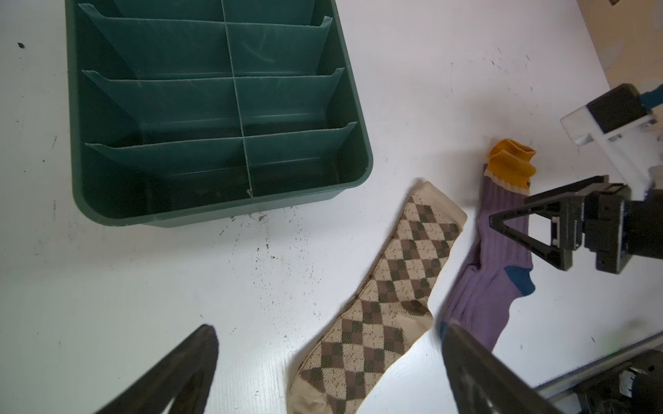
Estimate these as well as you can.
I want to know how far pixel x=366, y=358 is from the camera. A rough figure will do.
The camera is 261 mm from pixel x=366, y=358.
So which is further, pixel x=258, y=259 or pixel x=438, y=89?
Pixel x=438, y=89 lies farther out.
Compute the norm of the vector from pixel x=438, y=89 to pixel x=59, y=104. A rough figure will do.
approx 489 mm
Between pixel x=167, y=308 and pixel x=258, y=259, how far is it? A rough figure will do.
Just about 95 mm.
